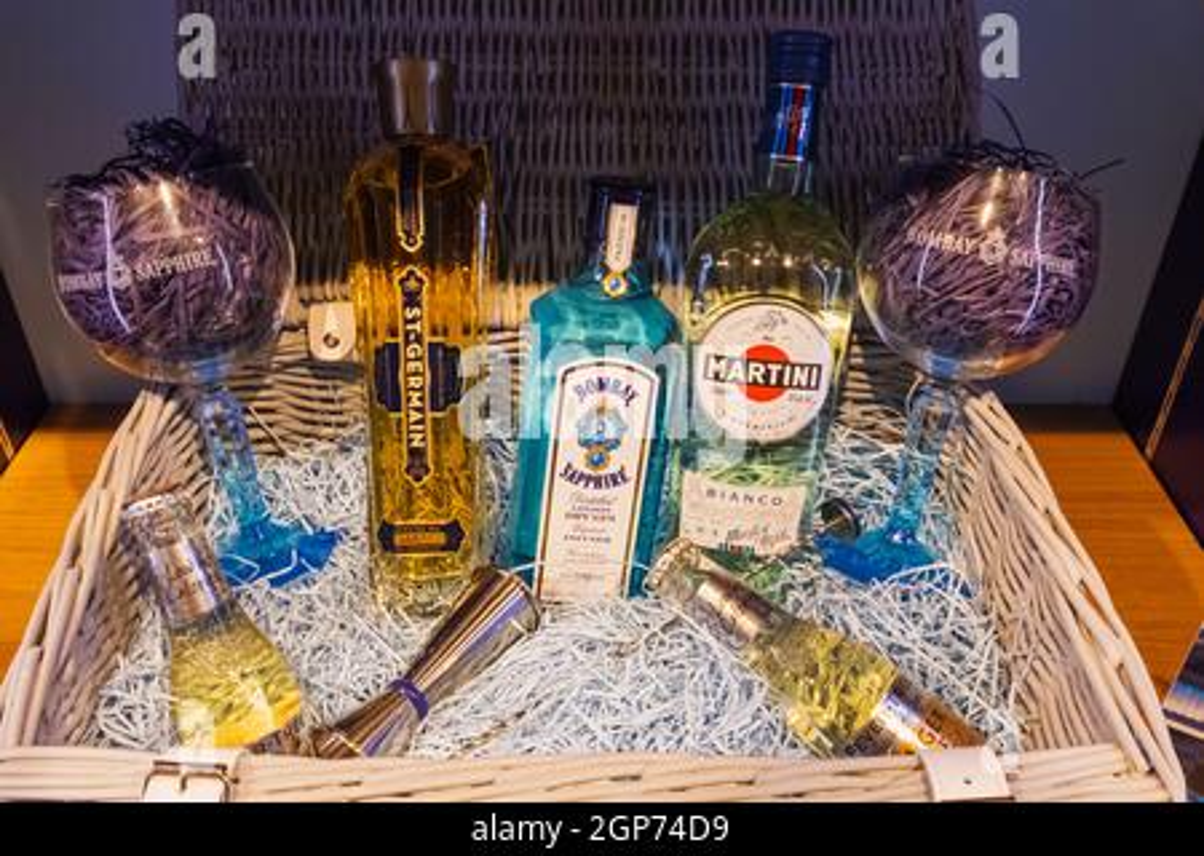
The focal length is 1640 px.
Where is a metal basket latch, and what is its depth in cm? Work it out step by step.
Pixel: (191, 777)
Edge pixels: (143, 785), (236, 766)
Size in pixels = √((236 − 143)² + (785 − 766)²) = 95 px
Actual size ≈ 3.9 cm
Distance = focal length × actual size / size in pixels = 1640 × 3.9 / 95 = 67.3 cm
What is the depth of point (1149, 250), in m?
1.063
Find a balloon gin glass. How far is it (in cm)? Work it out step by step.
Pixel: (188, 303)
Edge pixels: (129, 132), (284, 581)
Size in pixels = √((284 − 129)² + (581 − 132)²) = 475 px
Actual size ≈ 23.2 cm
Distance = focal length × actual size / size in pixels = 1640 × 23.2 / 475 = 80.1 cm
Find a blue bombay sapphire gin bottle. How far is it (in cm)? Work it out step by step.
Pixel: (597, 415)
Edge pixels: (576, 597), (624, 180)
Size in pixels = √((624 − 576)² + (597 − 180)²) = 420 px
Actual size ≈ 21.9 cm
Distance = focal length × actual size / size in pixels = 1640 × 21.9 / 420 = 85.5 cm
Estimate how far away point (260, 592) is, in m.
0.882
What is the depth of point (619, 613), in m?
0.876
